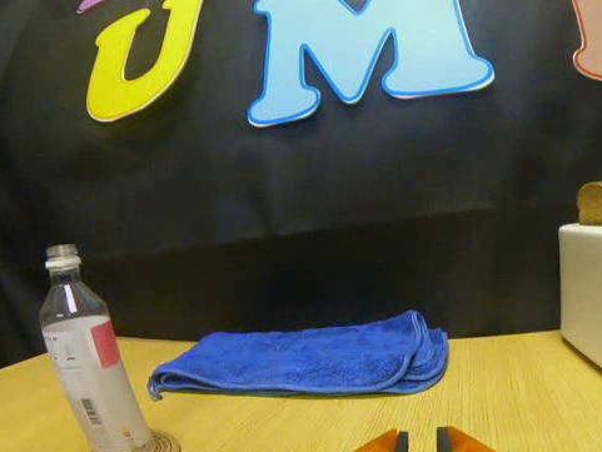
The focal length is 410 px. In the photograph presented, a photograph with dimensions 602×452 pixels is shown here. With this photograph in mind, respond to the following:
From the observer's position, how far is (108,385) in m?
0.254

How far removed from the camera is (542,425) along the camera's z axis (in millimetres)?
234

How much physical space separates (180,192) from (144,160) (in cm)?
10.2

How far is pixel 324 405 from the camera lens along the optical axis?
35.8 centimetres

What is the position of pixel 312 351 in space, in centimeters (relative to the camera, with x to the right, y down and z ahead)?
(0.8, 16.7, 45.7)

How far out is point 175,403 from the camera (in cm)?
39.7

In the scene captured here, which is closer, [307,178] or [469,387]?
[469,387]

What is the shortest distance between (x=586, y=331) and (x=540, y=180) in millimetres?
232

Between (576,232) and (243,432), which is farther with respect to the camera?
(576,232)

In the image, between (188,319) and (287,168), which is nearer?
(287,168)

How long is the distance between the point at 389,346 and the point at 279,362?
5.09 inches

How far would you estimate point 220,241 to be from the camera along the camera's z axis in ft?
1.938

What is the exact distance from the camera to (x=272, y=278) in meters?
0.571

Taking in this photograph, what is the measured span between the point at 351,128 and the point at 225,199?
0.213 meters

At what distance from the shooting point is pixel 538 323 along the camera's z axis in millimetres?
450

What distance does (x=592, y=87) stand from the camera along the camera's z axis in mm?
421

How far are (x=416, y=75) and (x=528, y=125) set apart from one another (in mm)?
171

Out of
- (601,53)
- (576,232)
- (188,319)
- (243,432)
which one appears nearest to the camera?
(243,432)

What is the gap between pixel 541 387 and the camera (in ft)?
0.981

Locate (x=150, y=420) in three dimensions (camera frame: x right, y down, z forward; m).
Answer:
(-0.175, 0.217, 0.357)

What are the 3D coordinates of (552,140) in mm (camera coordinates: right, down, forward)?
(320, -137, 441)

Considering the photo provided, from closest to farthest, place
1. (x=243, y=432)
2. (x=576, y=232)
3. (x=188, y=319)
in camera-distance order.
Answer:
(x=243, y=432), (x=576, y=232), (x=188, y=319)

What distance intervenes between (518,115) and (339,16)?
0.319 metres
